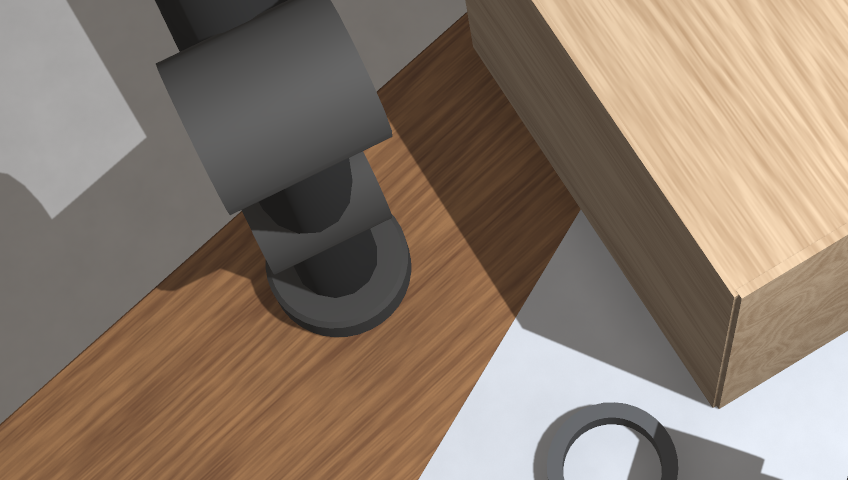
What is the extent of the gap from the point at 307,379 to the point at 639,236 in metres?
0.31

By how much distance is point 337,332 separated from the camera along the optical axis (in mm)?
1599

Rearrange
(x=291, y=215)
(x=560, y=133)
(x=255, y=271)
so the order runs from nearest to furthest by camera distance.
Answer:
(x=291, y=215) → (x=560, y=133) → (x=255, y=271)

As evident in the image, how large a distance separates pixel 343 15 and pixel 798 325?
104.9 centimetres

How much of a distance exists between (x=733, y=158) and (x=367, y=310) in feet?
1.26

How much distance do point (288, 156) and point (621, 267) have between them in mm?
628

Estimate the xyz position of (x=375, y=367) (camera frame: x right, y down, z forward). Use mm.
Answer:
(-39, 101, 1606)

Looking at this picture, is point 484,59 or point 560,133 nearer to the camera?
point 560,133

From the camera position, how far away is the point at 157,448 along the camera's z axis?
1.60 m

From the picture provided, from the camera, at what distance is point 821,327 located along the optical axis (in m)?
1.51

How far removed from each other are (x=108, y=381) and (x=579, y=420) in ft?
1.25

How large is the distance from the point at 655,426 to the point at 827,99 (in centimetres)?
33.9

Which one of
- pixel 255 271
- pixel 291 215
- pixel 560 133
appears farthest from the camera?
pixel 255 271

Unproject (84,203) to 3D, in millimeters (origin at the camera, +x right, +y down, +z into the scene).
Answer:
(-393, -42, 2337)

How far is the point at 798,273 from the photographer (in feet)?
4.28

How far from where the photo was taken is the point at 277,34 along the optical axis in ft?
3.34

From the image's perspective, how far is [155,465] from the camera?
159.8 centimetres

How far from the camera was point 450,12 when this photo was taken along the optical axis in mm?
2370

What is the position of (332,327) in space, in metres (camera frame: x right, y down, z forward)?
(-0.072, 0.069, 1.587)

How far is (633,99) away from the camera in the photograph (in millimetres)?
1328

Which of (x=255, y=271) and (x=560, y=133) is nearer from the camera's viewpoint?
(x=560, y=133)

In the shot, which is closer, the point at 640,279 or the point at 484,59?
the point at 640,279

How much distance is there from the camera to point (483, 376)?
1.59m
